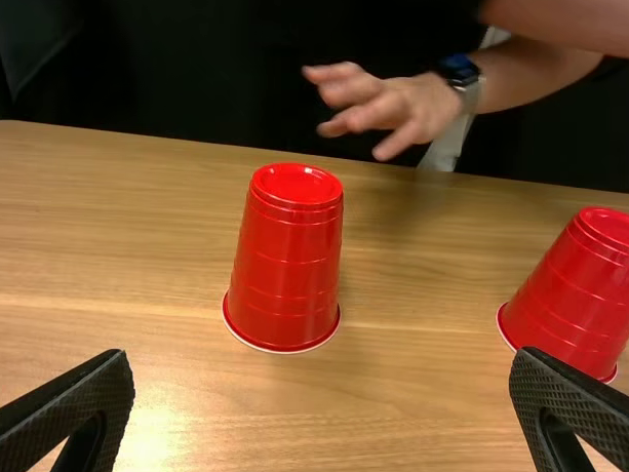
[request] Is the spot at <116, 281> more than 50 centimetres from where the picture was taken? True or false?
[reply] false
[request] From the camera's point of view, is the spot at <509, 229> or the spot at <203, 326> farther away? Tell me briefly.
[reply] The more distant is the spot at <509, 229>.
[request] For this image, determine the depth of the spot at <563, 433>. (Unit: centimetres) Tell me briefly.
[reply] The depth is 7 centimetres.
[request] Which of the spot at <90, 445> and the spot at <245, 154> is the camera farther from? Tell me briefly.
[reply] The spot at <245, 154>, by depth.
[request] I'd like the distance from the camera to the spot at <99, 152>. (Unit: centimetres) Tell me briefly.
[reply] 51 centimetres, roughly.
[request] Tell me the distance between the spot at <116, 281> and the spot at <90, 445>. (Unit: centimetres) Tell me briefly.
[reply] Best guess: 28 centimetres.
